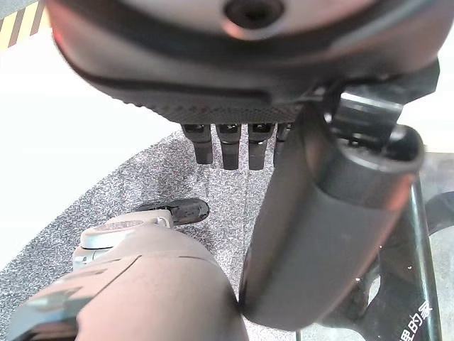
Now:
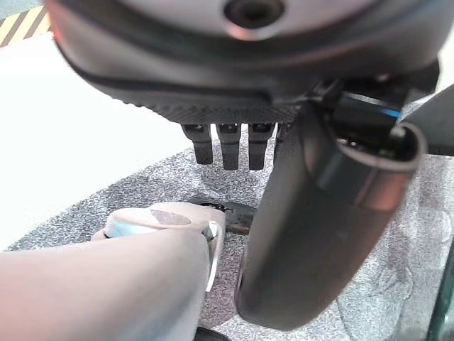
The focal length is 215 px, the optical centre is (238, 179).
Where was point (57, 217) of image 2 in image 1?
[14, 261]
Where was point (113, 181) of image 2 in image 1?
[57, 213]
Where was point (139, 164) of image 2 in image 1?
[78, 191]
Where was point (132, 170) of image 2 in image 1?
[73, 198]
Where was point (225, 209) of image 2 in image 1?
[170, 208]
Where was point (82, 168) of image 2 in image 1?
[23, 209]
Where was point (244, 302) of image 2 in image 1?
on the gripper
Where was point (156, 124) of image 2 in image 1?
[84, 150]
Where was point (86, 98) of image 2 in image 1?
[5, 143]
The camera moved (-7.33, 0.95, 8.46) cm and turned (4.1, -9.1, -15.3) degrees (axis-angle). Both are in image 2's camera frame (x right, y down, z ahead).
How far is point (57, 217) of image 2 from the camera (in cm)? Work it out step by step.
Same point in image 1: (14, 261)
Lens distortion: too large to triangulate
Estimated depth: about 45.7 cm
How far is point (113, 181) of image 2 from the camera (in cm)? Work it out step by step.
Same point in image 1: (57, 213)
Lens distortion: small
Corrected for the turn = (57, 213) rotated by (-4.1, 9.1, 15.3) degrees = (104, 184)
Disparity in x = 104 - 113 = -9 px, too small to triangulate
Estimated depth: about 47.5 cm
